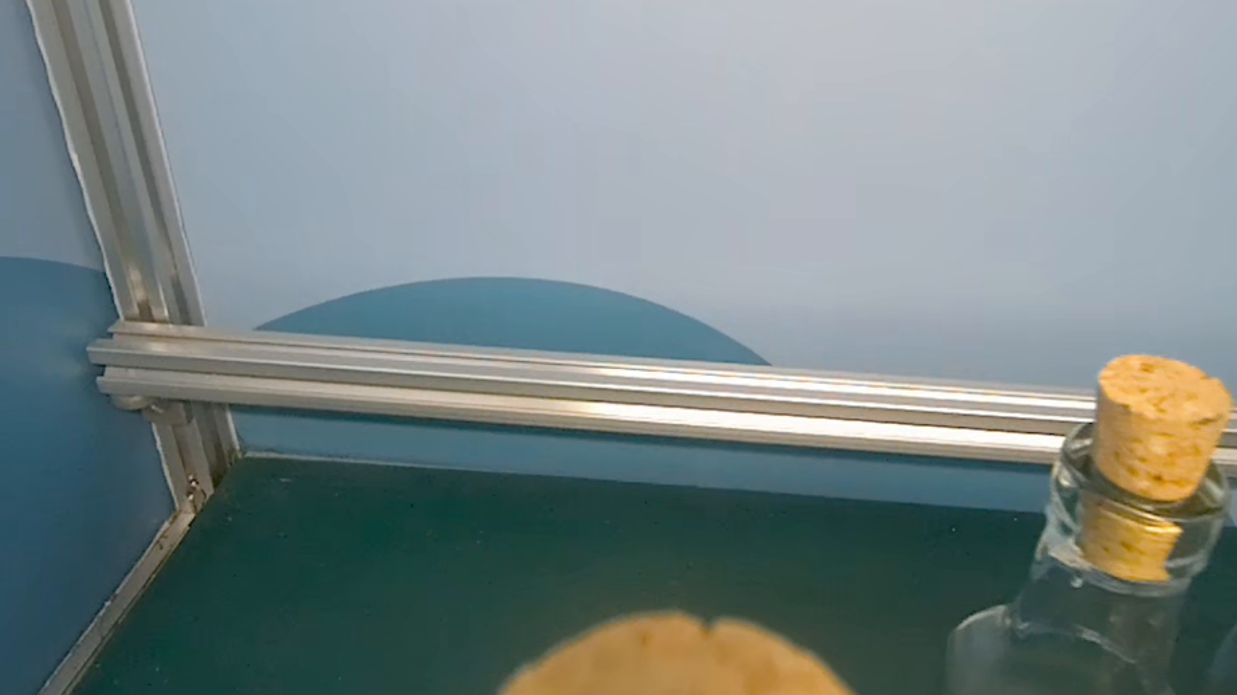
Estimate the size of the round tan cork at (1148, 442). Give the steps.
Real size: about 2.5 cm
Opposite edges: (1131, 493), (1176, 361)
Apparent size = sqrt((1176 - 1131)^2 + (493 - 361)^2) = 139 px
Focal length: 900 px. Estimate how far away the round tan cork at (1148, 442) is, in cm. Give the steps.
Distance from the camera = focal length * real size / apparent size = 900 * 2.5 / 139 = 16.2 cm
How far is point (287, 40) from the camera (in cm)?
46.7
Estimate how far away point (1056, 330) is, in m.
0.51
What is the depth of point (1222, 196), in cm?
47.2
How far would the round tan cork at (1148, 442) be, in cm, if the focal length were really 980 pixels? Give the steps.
Distance from the camera = focal length * real size / apparent size = 980 * 2.5 / 139 = 17.6 cm
